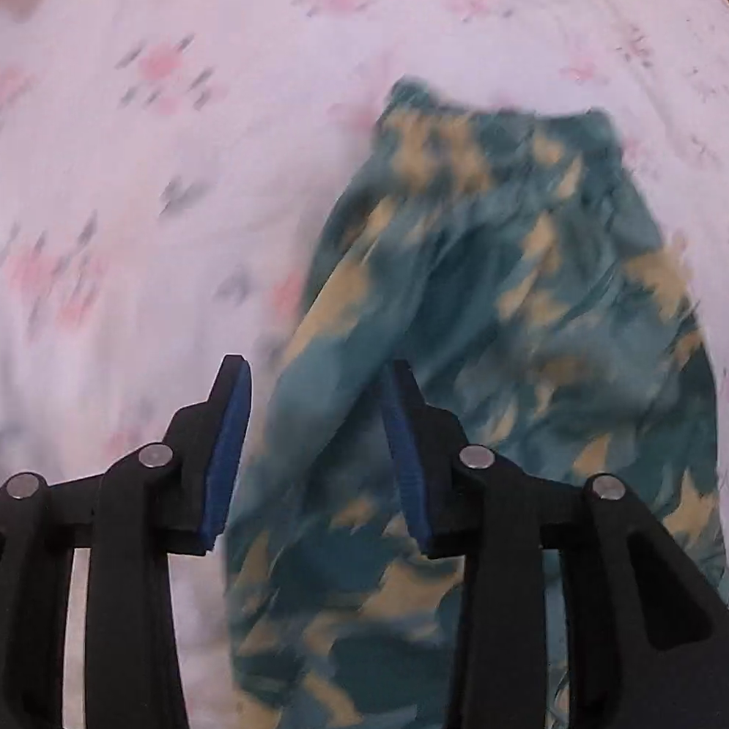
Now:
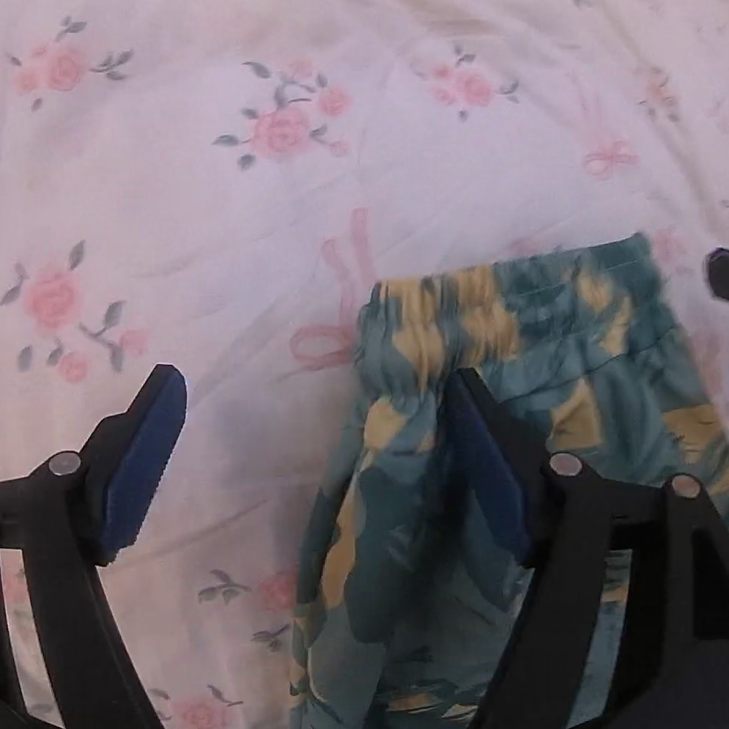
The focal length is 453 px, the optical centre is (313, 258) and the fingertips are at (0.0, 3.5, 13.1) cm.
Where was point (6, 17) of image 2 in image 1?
out of view
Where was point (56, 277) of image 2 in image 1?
[167, 51]
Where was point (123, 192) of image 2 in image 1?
[224, 14]
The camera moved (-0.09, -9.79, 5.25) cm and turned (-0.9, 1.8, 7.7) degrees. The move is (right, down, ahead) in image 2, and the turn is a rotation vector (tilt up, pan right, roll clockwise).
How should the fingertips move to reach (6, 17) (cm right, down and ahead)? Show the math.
In image 1: out of view, so can't triangulate
Depth: about 14.7 cm
Right of the camera: about -13.9 cm
Down from the camera: about -10.9 cm
From the fingertips = (right, down, depth) - fingertips = (-13.9, -10.9, 14.7) - (0.0, 3.5, 13.1) = (-13.9, -14.4, 1.6) cm
Would the fingertips close on that exact spot? no
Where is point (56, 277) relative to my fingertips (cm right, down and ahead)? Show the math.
In image 1: (167, 51)
Lens distortion: too large to triangulate
Depth: about 13.8 cm
Right of the camera: about -8.9 cm
Down from the camera: about 0.6 cm
From the fingertips = (right, down, depth) - fingertips = (-8.9, 0.6, 13.8) - (0.0, 3.5, 13.1) = (-8.9, -2.9, 0.7) cm
Would the fingertips close on that exact spot? no
